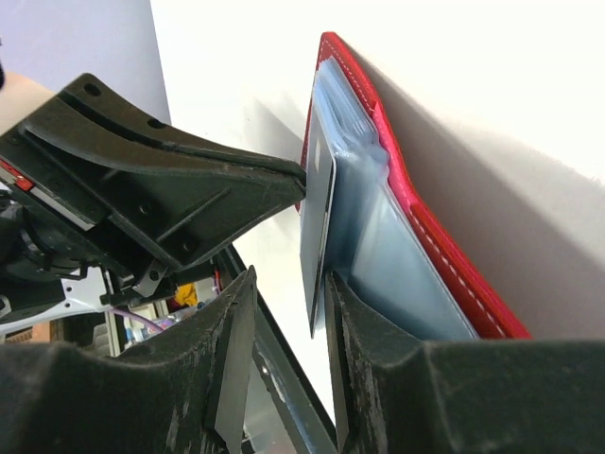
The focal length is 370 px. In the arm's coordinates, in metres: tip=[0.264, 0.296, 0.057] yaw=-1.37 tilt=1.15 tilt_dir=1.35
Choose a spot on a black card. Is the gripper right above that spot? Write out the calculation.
Black card: pixel (319, 217)
Where the gripper would land: (311, 271)
Gap right in the image ≈ 0.003 m
Gap up in the image ≈ 0.026 m
Image right, in the arm's axes = (cos(yaw), sin(yaw)) = (cos(-1.37), sin(-1.37)) = (0.199, -0.980)
Image up, in the arm's axes = (-sin(yaw), cos(yaw)) = (0.980, 0.199)
Move = gap right × image right + gap up × image up = 0.003 × (0.199, -0.980) + 0.026 × (0.980, 0.199) = (0.026, 0.002) m
Target = tip + move = (0.264, 0.296) + (0.026, 0.002) = (0.290, 0.298) m
Length of the move = √(0.026² + 0.002²) = 0.026 m
Lined up (within 0.02 m)? 0.026 ≥ 0.02, so no
